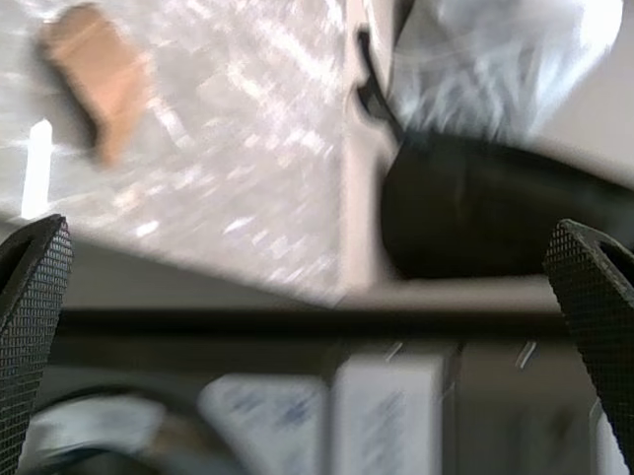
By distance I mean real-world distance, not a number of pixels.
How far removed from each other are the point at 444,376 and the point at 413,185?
25.9 centimetres

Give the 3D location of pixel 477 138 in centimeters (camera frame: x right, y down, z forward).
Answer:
(19.3, -11.9, 80.5)

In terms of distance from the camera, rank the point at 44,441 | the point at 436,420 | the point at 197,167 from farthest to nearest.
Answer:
the point at 44,441, the point at 436,420, the point at 197,167

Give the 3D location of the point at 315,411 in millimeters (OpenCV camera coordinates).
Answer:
(-3, 184, 674)

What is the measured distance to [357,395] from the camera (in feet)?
2.166

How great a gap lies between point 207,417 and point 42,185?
436 millimetres

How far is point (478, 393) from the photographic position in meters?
0.627

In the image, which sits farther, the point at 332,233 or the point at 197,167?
the point at 332,233

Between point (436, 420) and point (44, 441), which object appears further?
point (44, 441)

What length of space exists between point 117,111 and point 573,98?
2.418 feet

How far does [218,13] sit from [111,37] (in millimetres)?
181

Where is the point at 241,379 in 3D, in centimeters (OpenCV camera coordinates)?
(-8.6, 16.1, 71.4)

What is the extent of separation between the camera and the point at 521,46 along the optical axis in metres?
0.883

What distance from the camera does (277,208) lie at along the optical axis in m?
0.598

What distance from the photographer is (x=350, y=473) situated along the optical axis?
649 mm

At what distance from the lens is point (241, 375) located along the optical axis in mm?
716

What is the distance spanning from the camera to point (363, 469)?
2.114 feet

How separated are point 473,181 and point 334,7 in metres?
0.261

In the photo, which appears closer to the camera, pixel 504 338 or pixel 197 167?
pixel 197 167

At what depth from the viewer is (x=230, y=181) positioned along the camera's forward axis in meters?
0.529

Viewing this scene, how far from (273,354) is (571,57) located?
21.60 inches

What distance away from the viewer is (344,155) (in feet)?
2.469

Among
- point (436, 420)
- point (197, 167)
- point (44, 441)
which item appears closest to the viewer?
point (197, 167)
